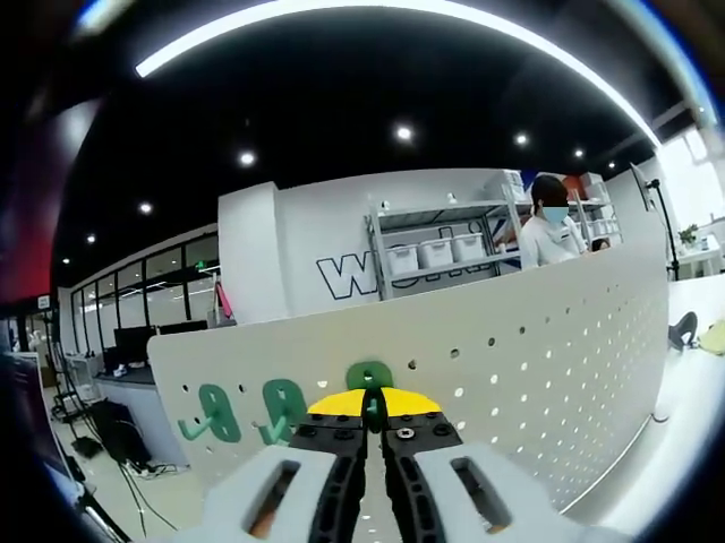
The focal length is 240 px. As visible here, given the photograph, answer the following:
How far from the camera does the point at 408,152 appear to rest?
2.81 meters

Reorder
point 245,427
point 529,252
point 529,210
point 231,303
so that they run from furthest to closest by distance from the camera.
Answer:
point 529,210, point 231,303, point 529,252, point 245,427

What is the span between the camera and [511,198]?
82.90 inches

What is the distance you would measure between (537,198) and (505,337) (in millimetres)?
1501

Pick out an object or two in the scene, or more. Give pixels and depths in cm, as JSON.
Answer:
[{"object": "white perforated mounting plate", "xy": [532, 362], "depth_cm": 12.9}]

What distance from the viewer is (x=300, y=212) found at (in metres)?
2.65

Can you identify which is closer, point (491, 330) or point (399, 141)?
point (491, 330)

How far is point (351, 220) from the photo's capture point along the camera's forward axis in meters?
2.67

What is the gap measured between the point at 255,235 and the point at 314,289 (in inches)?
33.84

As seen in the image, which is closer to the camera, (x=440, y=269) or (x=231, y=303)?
(x=440, y=269)

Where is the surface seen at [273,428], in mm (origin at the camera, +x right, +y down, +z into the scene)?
(-59, 93, 117)

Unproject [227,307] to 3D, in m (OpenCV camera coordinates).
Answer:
(-1.416, 0.302, 2.084)

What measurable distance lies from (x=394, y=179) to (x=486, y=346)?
9.673 feet

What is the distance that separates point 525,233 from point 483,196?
1880mm

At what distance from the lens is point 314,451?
5.7cm

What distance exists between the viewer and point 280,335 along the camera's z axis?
12.3 cm

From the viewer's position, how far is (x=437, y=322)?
128mm

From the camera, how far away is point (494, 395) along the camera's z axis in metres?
0.13
